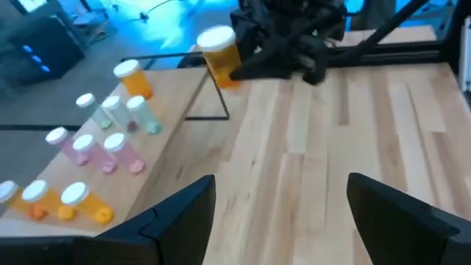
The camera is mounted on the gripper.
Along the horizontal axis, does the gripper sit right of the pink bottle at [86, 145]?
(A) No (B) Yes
(B) Yes
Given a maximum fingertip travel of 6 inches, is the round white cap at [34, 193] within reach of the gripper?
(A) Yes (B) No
(B) No
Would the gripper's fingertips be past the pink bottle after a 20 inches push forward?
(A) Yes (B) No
(A) Yes
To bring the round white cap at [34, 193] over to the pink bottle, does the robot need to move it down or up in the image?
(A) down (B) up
(B) up
